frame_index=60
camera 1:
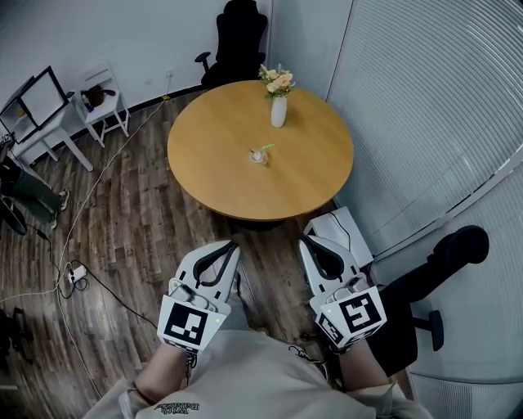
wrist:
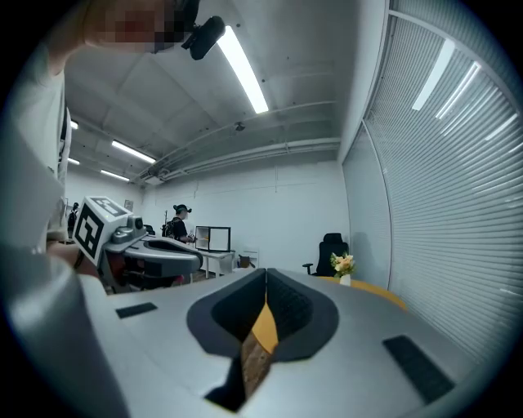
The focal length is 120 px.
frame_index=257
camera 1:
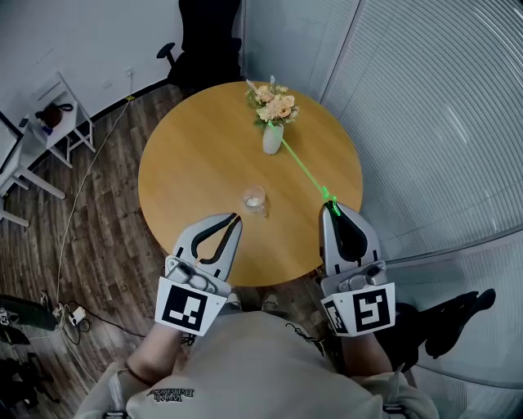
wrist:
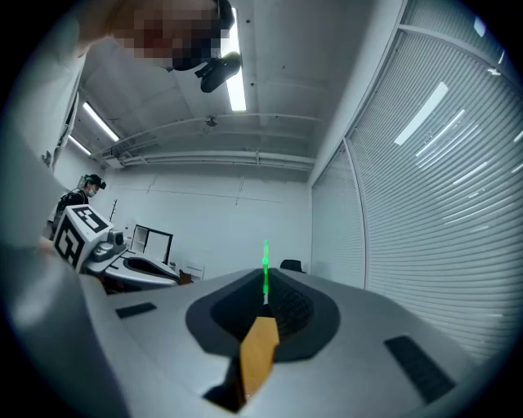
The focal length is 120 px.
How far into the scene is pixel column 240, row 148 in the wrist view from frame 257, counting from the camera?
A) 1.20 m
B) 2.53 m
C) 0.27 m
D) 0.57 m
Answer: B) 2.53 m
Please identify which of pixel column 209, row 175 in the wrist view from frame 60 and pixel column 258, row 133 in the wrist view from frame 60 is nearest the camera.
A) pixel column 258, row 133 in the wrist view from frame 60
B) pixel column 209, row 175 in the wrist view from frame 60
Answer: A) pixel column 258, row 133 in the wrist view from frame 60
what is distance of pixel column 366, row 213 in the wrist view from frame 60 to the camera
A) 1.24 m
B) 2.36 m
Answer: A) 1.24 m
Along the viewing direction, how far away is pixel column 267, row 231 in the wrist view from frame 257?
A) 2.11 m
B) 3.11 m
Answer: A) 2.11 m
